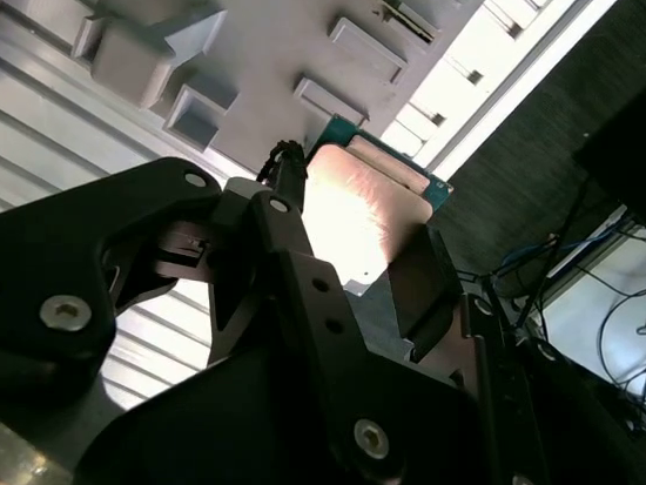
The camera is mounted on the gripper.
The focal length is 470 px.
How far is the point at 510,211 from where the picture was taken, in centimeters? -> 134.7 centimeters
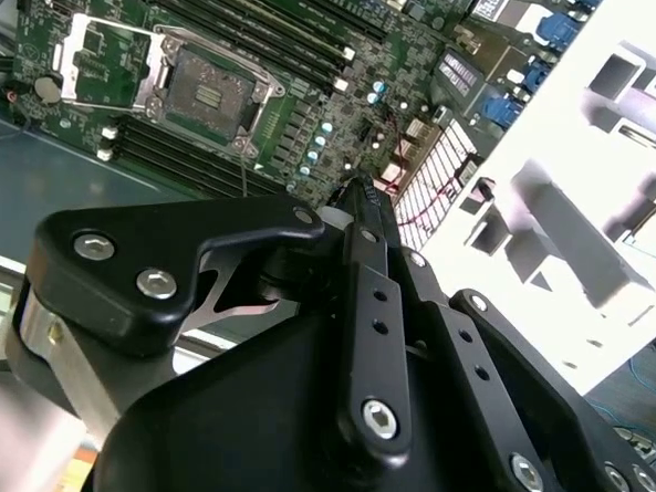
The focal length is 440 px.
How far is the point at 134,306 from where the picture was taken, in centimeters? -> 7.1 centimeters
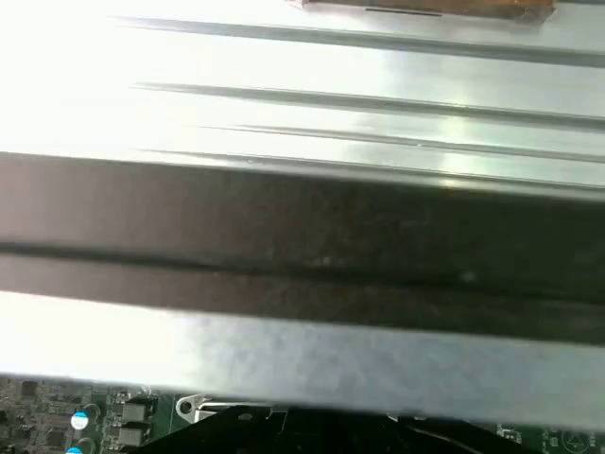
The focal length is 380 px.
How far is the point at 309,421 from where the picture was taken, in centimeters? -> 9.4 centimeters
